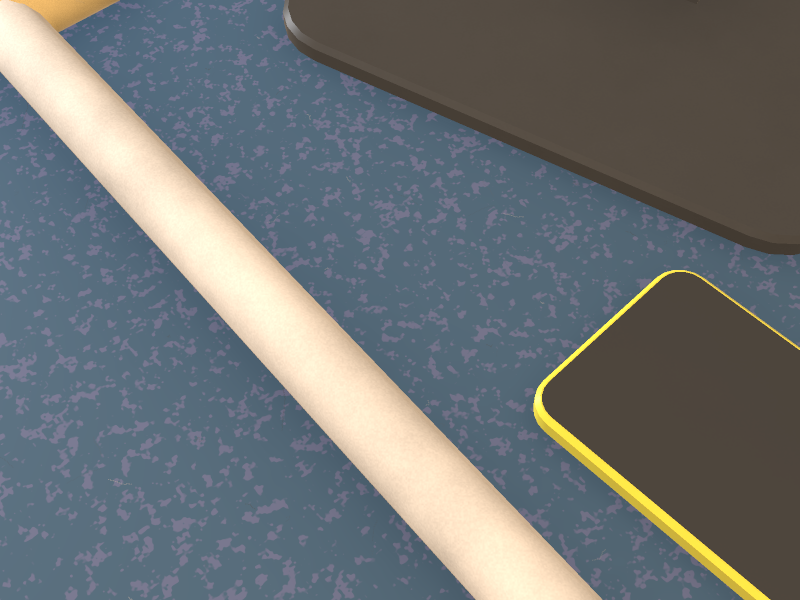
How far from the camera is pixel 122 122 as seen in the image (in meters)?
0.416

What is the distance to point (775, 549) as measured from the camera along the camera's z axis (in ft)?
1.144

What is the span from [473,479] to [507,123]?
145mm

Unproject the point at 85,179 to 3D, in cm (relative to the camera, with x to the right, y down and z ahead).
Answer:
(-10.9, -4.2, 43.5)

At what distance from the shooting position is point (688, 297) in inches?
15.60

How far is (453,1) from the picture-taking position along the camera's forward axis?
0.470 meters

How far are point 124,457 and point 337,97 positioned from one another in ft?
0.517

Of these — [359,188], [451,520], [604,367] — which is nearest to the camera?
[451,520]

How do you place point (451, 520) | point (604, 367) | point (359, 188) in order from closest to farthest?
point (451, 520), point (604, 367), point (359, 188)

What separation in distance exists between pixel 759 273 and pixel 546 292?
7.1cm

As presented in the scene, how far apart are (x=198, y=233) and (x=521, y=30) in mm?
151

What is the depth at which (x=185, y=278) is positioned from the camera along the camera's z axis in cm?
41.1

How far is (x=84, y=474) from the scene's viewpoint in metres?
0.371

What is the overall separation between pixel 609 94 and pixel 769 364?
0.384ft

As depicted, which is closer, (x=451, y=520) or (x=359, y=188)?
(x=451, y=520)

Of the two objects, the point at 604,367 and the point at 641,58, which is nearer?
the point at 604,367

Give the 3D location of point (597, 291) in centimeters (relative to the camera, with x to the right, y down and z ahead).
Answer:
(6.4, -0.3, 40.8)

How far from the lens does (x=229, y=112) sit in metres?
0.452

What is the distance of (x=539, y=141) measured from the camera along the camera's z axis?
1.418ft

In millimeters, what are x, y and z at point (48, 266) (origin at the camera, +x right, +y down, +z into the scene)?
(-116, -11, 414)

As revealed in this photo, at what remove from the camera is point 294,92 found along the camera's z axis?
1.502 ft

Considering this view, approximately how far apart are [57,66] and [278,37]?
8.6 cm
